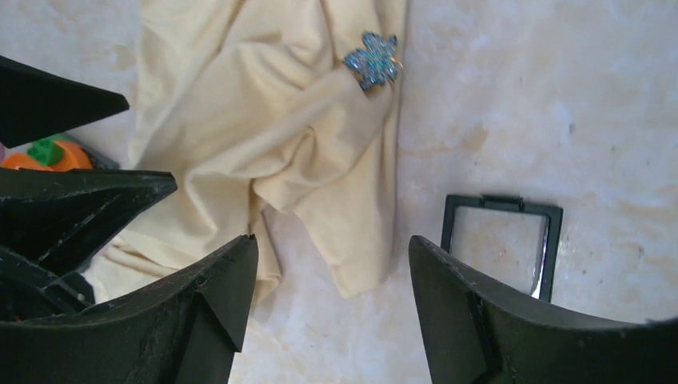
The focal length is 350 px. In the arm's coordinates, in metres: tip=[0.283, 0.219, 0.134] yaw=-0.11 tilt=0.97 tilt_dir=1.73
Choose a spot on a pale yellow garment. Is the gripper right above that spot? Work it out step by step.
Pale yellow garment: pixel (262, 126)
Going straight down, the gripper lands at: (386, 229)
Error right in the picture ≈ -0.079 m
Error up in the picture ≈ 0.073 m
Picture right, in the arm's axes = (cos(yaw), sin(yaw)) = (cos(-0.11), sin(-0.11)) = (0.994, -0.110)
Picture up, in the arm's axes = (-sin(yaw), cos(yaw)) = (0.110, 0.994)
Move = error right × picture right + error up × picture up = -0.079 × (0.994, -0.110) + 0.073 × (0.110, 0.994) = (-0.070, 0.081) m
New position = tip + move = (0.283, 0.219) + (-0.070, 0.081) = (0.213, 0.300) m
Distance to move = √((-0.070)² + 0.081²) = 0.107 m
Lined up (within 0.02 m)? 0.107 ≥ 0.02, so no
